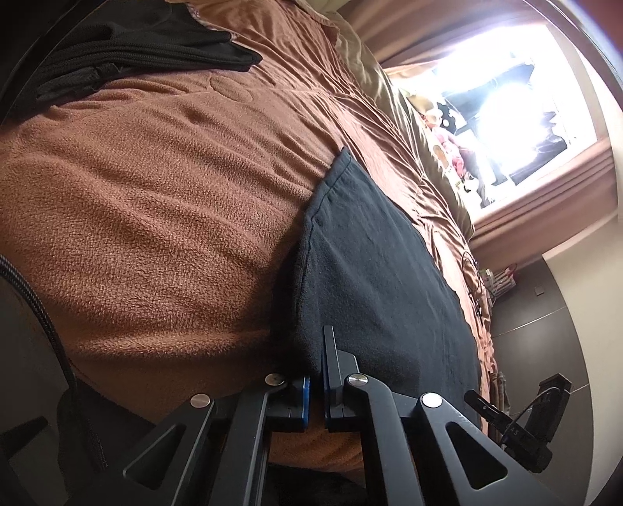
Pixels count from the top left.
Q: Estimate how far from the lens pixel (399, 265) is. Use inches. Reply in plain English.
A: 10.0 inches, roughly.
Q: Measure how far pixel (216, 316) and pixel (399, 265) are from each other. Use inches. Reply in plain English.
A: Looks like 8.2 inches.
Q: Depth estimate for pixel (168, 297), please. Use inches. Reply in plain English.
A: It's 3.5 inches away.
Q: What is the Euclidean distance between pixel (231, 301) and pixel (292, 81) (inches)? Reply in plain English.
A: Straight line: 17.5 inches.
